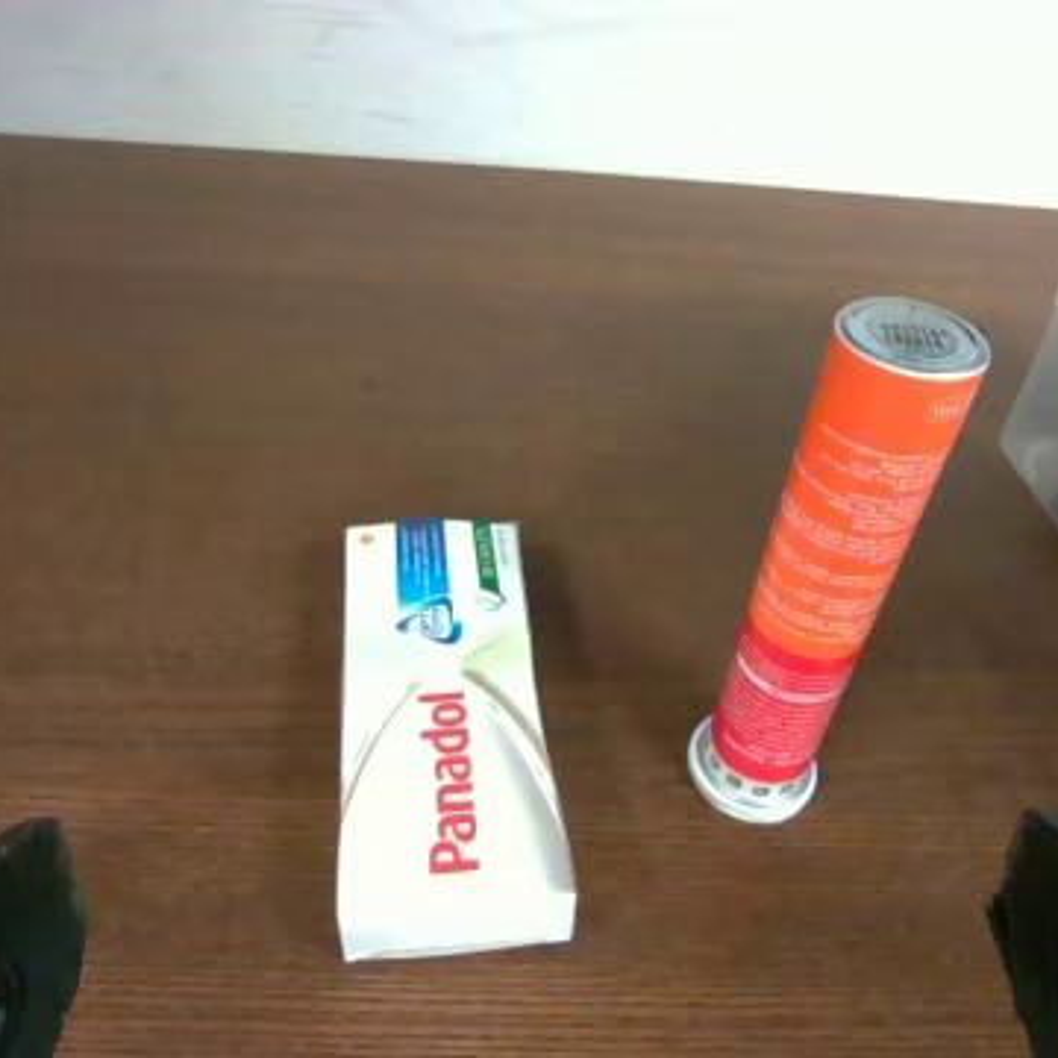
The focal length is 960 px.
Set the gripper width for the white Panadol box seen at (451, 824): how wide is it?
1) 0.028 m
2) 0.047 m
2) 0.047 m
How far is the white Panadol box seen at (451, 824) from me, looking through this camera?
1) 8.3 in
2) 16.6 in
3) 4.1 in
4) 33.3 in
1) 8.3 in
